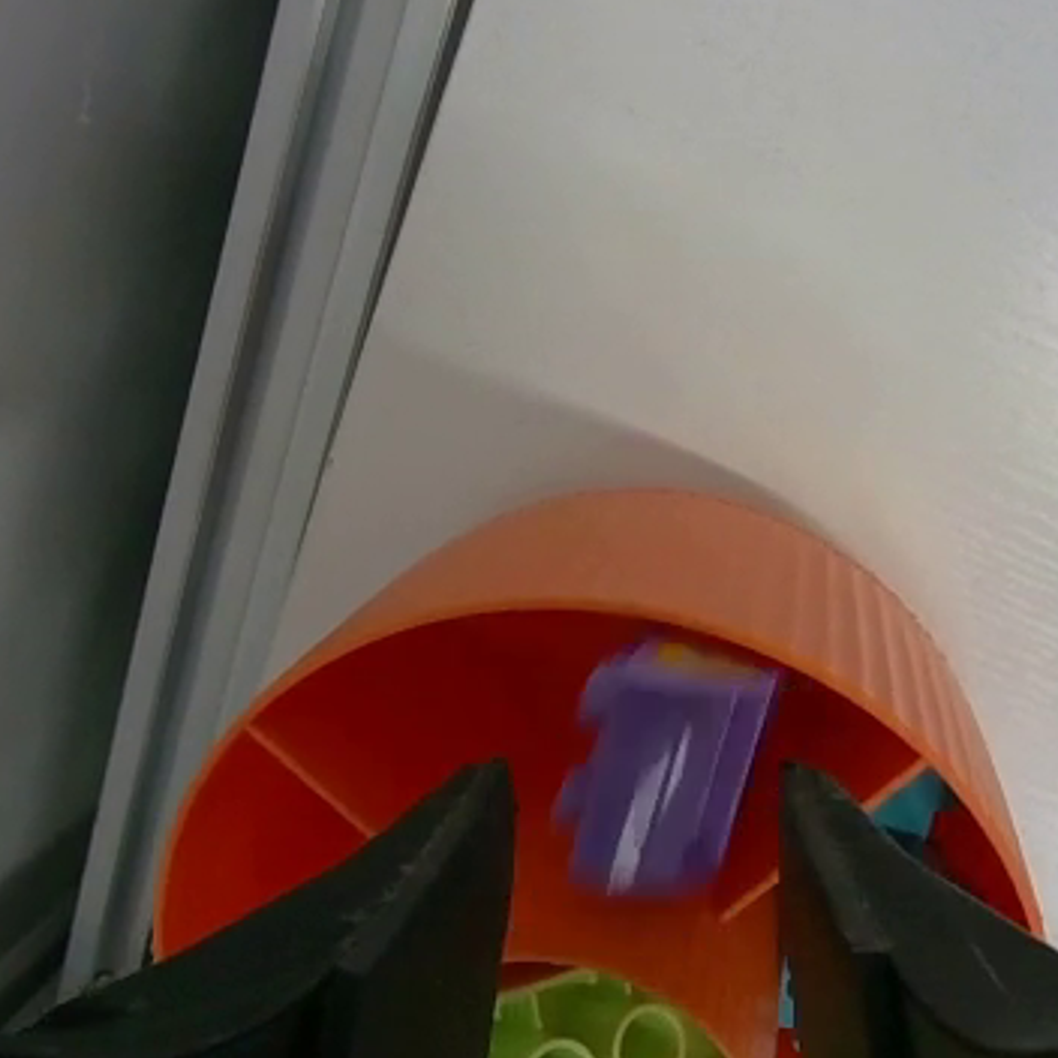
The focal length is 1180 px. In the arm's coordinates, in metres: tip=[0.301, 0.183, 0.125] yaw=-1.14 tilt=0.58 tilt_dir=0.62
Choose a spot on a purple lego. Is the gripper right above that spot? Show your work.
Purple lego: at (677, 716)
Spot straight below the gripper: (661, 738)
Error right in the picture ≈ 0.003 m
Error up in the picture ≈ 0.003 m
Picture right, in the arm's axes = (cos(yaw), sin(yaw)) = (cos(-1.14), sin(-1.14)) = (0.418, -0.909)
Picture up, in the arm's axes = (-sin(yaw), cos(yaw)) = (0.909, 0.418)
Move = error right × picture right + error up × picture up = 0.003 × (0.418, -0.909) + 0.003 × (0.909, 0.418) = (0.004, -0.001) m
Goal = tip + move = (0.301, 0.183) + (0.004, -0.001) = (0.305, 0.182) m
Distance to move = √(0.004² + (-0.001)²) = 0.004 m
Lined up (within 0.02 m)? 0.004 < 0.02, so yes
